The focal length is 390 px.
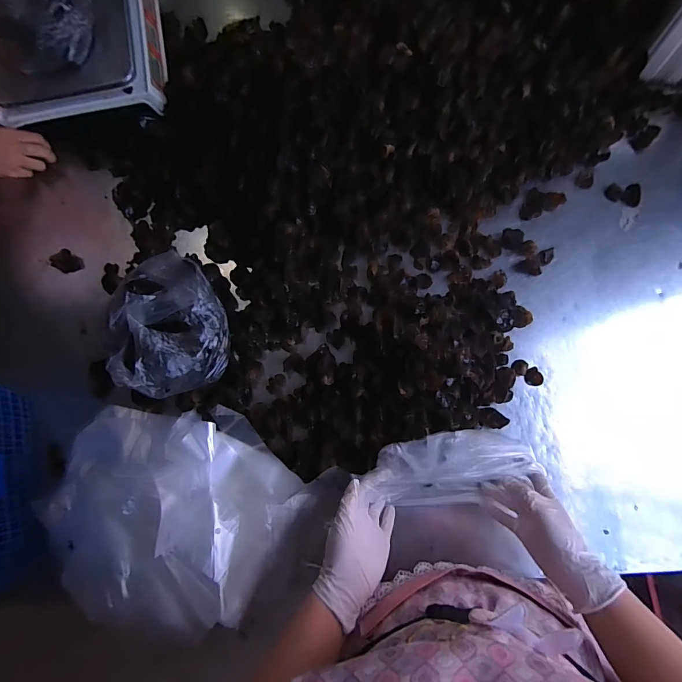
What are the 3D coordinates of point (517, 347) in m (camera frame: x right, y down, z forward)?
(0.283, 0.010, 0.610)

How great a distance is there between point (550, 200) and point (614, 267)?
157 mm

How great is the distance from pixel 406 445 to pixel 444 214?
0.408m

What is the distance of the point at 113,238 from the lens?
68.7cm

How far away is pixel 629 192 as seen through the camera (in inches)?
26.05

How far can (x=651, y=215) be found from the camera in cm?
65.0

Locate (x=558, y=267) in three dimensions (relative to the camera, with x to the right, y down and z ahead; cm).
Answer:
(36.5, -12.3, 63.5)

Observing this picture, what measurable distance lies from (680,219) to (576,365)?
0.337m

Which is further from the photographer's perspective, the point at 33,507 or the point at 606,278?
the point at 606,278

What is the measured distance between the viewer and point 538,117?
65.1cm

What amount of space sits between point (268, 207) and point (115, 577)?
0.546 metres

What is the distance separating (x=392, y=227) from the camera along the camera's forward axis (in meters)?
0.661

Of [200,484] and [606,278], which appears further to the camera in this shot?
[606,278]

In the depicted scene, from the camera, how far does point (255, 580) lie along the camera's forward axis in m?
0.511

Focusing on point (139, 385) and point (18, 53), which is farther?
point (18, 53)

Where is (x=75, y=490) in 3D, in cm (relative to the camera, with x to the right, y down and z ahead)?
(-35.9, 20.3, 54.5)

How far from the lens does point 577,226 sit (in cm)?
66.1

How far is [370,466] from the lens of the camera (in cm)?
55.0

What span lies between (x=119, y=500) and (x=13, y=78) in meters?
0.694

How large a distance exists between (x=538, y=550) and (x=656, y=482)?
0.247 metres

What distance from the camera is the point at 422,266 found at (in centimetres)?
64.9
